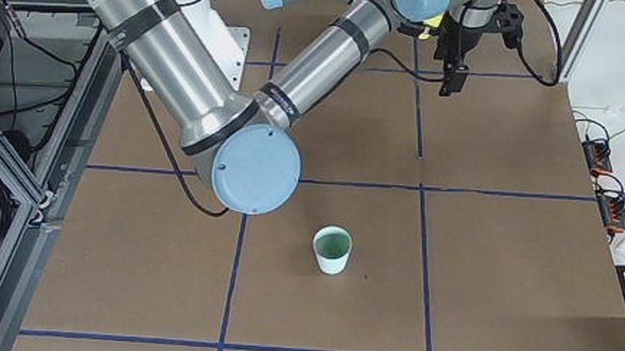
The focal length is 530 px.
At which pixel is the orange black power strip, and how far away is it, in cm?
(608, 193), 131.0 cm
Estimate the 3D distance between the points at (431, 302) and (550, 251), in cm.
29.8
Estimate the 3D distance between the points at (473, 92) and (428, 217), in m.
0.435
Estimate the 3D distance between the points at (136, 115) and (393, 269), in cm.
76.5
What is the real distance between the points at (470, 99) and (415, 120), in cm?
16.9
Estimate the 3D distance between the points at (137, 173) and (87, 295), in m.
0.316
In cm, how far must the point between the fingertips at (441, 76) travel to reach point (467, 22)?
18.8
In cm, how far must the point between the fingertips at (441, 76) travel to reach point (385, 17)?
24.2
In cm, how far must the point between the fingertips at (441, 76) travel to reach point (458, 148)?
28.2
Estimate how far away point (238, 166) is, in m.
0.651
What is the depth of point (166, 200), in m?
1.218
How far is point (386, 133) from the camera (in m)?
1.334
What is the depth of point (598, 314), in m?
1.058
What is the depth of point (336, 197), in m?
1.219
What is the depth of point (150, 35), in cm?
61.0
